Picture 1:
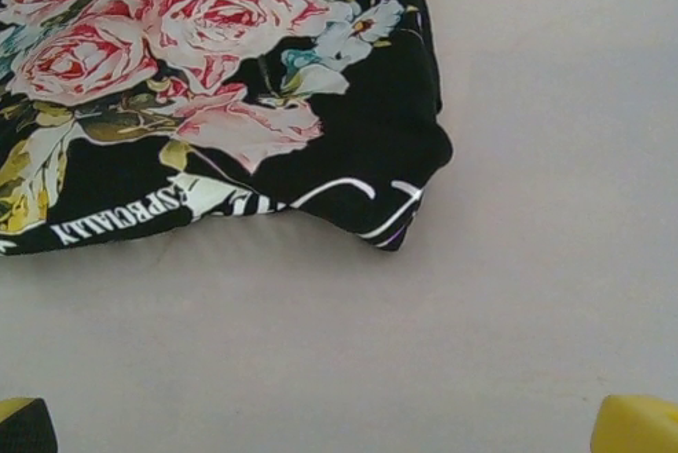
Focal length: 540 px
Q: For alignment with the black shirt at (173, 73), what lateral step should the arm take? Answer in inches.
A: Left 2.1 in
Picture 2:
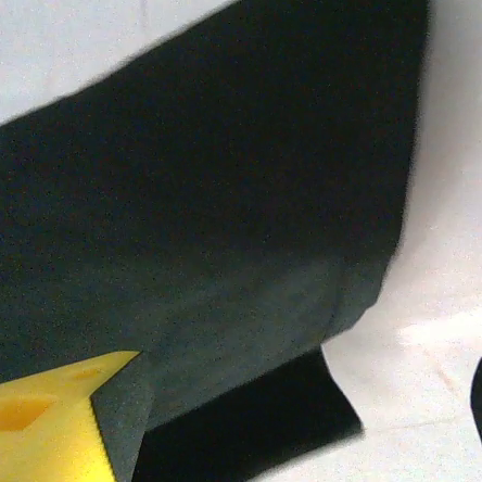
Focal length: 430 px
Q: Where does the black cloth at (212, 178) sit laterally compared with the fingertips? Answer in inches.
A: Left 1.8 in
